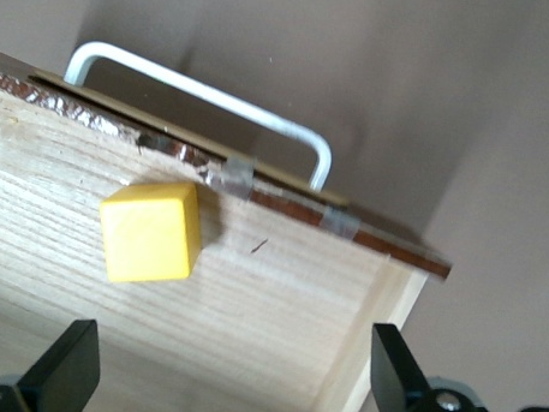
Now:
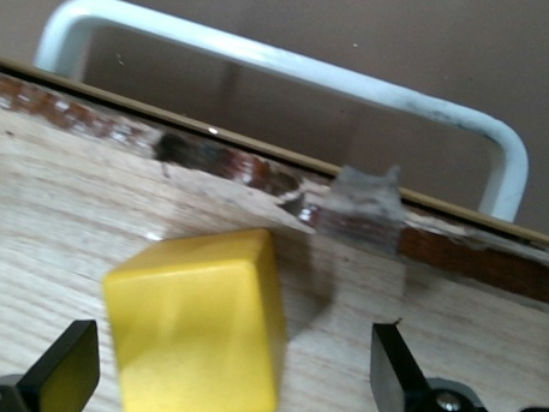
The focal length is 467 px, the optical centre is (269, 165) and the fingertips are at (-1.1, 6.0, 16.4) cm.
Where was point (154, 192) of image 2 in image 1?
[127, 156]
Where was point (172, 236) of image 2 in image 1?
[136, 182]
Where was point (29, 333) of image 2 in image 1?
[42, 235]
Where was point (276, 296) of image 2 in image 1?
[197, 221]
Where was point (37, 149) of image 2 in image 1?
[53, 123]
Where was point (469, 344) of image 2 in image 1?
[304, 256]
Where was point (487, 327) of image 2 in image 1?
[314, 247]
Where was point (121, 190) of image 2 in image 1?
[107, 152]
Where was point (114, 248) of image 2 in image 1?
[100, 187]
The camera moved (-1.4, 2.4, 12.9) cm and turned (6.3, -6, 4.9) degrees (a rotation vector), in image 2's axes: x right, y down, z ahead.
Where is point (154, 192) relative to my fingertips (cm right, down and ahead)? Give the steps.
Match in image 1: (127, 156)
Lens distortion: small
With the camera's turn undone = (127, 156) rotated by (-6.3, 6, -4.9) degrees = (180, 217)
Disparity in x = 180 - 154 = 26 px
Pixels from centre = 180 - 269 = -89 px
Depth = (focal length · move right - pixels from centre · move ahead) / disparity = (467 · (-1.4) - (-89) · 12.9) / 26 = (-653.8 - (-1148.1)) / 26 = 494.3 / 26 = 19.0 cm
Right of the camera = (x - centre x) · depth / focal length = (154 - 269) · 19.0 / 467 = -4.7 cm
Down from the camera = (y - centre y) · depth / focal length = (192 - 165) · 19.0 / 467 = 1.1 cm
From the fingertips = (right, down, depth) - fingertips = (-4.7, 1.1, 19.0) - (-1.1, 6.0, 16.4) = (-3.6, -4.9, 2.6) cm
Would closing now pinch that exact spot? no
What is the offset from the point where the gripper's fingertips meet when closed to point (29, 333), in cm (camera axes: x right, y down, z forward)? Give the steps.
Match in image 1: (42, 235)
Lens distortion: small
With the camera's turn undone = (42, 235) rotated by (-6.3, 6, -4.9) degrees = (104, 301)
Disparity in x = 104 - 29 = 75 px
Pixels from centre = 104 - 269 = -165 px
Depth = (focal length · move right - pixels from centre · move ahead) / disparity = (467 · (-1.4) - (-165) · 12.9) / 75 = (-653.8 - (-2128.5)) / 75 = 1474.7 / 75 = 19.7 cm
Right of the camera ≈ -10.3 cm
Down from the camera ≈ 7.2 cm
From the fingertips = (right, down, depth) - fingertips = (-10.3, 7.2, 19.7) - (-1.1, 6.0, 16.4) = (-9.2, 1.2, 3.3) cm
Would closing now pinch that exact spot? no
